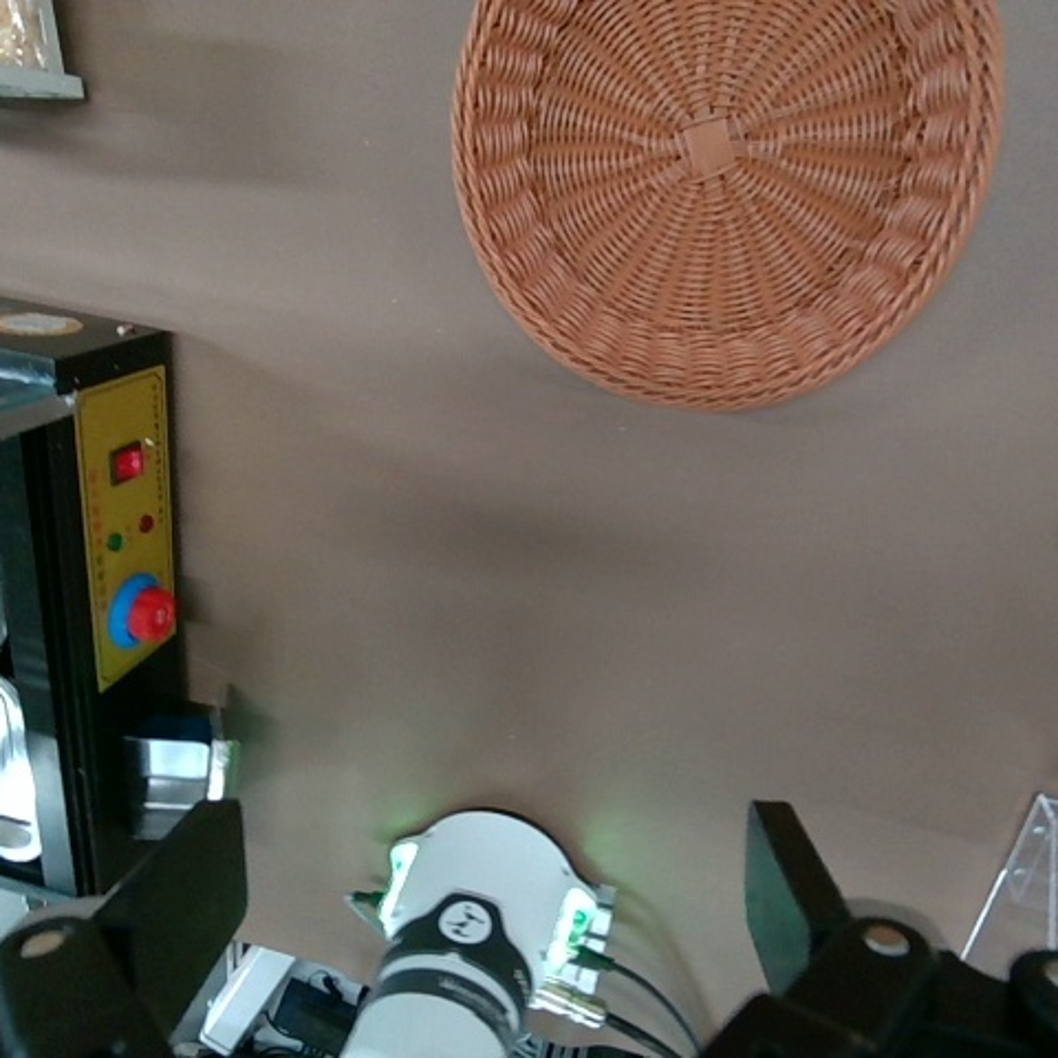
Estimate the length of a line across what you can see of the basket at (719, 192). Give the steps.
Physical size: about 28.6 cm
Edges: (461, 204), (979, 204)
Size in pixels = 979 - 461 = 518 px
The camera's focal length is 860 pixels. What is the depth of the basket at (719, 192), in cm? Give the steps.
Distance from the camera = focal length * physical size / size in pixels = 860 * 28.6 / 518 = 47.5 cm
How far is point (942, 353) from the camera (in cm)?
53.0
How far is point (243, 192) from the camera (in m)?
0.58
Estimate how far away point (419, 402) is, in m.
0.61
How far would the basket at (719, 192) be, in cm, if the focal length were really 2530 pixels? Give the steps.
Distance from the camera = focal length * physical size / size in pixels = 2530 * 28.6 / 518 = 139.7 cm
